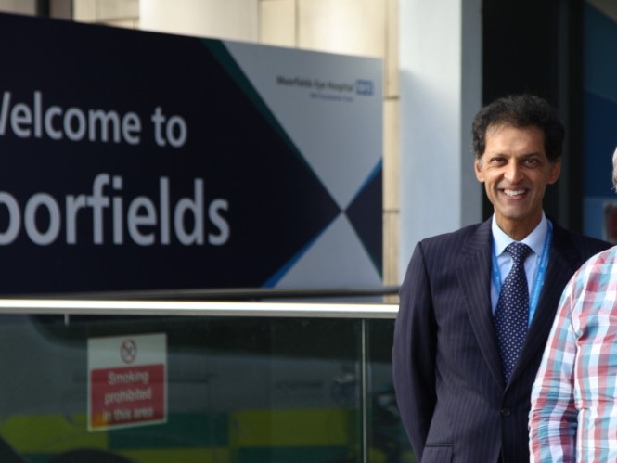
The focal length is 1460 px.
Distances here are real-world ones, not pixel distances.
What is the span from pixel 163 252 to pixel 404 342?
12.8ft

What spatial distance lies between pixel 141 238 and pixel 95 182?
0.36 metres

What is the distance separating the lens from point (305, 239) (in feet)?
25.7

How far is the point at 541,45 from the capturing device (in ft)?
30.5

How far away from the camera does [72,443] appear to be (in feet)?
18.7

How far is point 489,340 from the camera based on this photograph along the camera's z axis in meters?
3.08

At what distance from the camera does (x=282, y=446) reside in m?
5.48

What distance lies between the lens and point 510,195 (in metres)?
3.13

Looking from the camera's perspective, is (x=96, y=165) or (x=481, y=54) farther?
(x=481, y=54)

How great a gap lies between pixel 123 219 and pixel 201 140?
0.66 m

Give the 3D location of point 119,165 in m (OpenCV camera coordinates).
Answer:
(-0.89, -0.31, 6.91)

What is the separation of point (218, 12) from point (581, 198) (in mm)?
2714

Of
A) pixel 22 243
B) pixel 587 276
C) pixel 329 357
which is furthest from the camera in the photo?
pixel 22 243

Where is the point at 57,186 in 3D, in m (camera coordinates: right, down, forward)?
(-1.13, -0.20, 6.64)

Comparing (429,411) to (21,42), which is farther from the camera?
(21,42)

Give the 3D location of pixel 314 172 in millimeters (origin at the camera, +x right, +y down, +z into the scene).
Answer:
(30, -322, 7915)

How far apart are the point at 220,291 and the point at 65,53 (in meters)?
1.37

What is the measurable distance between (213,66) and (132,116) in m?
0.63

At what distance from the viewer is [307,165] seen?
25.9ft

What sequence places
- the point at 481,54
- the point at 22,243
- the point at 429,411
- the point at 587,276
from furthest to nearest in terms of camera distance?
1. the point at 481,54
2. the point at 22,243
3. the point at 429,411
4. the point at 587,276

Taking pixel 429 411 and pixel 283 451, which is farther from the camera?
pixel 283 451

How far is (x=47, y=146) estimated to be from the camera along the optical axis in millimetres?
6646

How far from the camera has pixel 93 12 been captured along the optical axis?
1123 centimetres
